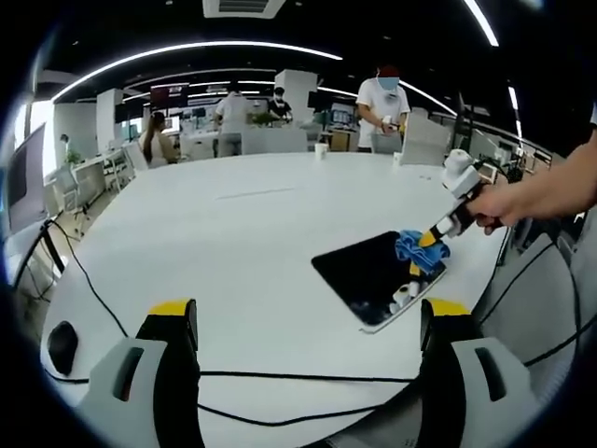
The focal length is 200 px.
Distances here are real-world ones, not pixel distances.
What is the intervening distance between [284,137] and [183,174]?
28.07 inches

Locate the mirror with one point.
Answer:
[374,278]

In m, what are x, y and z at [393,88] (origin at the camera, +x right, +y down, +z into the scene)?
(0.780, -1.199, 1.340)

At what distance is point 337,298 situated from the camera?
0.896ft

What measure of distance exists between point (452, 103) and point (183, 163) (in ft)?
22.50

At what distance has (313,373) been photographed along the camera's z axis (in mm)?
172

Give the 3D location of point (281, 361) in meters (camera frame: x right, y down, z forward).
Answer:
(-0.028, 0.160, 0.184)

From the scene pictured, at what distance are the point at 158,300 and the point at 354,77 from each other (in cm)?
663.5

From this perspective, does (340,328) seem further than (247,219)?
No

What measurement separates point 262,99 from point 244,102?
3.54m

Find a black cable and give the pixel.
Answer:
(280, 375)

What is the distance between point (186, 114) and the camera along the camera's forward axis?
422.1 cm

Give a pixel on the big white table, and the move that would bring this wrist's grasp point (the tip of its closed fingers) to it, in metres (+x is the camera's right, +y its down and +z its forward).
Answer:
[234,243], offset (-0.141, -0.009, 0.253)

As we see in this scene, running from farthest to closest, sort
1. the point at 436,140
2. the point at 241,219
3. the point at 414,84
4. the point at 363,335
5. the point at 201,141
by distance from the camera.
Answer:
the point at 414,84, the point at 201,141, the point at 436,140, the point at 241,219, the point at 363,335

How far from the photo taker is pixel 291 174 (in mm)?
824

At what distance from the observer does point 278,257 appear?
0.35 meters

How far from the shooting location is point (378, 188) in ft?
2.40

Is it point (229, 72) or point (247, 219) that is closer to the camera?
point (247, 219)

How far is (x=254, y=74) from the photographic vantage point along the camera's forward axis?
14.499 ft

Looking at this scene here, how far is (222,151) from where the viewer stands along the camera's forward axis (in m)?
2.33
